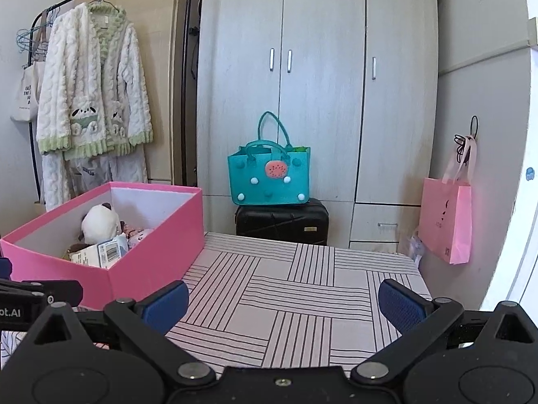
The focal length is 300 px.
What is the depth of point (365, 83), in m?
1.159
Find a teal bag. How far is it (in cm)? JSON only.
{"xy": [268, 173], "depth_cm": 109.7}
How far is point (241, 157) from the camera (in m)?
1.086
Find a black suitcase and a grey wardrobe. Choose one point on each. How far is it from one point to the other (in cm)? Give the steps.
Black suitcase: at (282, 222), depth ≈ 112.6 cm
Grey wardrobe: at (319, 68), depth ≈ 114.3 cm
Difference in the image plane ≈ 65.2 cm
Depth difference = 114.3 - 112.6 = 1.7 cm
Distance = sqrt(difference in the image plane^2 + depth difference^2) = sqrt(65.2^2 + 1.7^2) = 65.2 cm
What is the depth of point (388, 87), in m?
1.158
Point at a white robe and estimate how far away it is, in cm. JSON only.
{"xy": [93, 87], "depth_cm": 93.0}
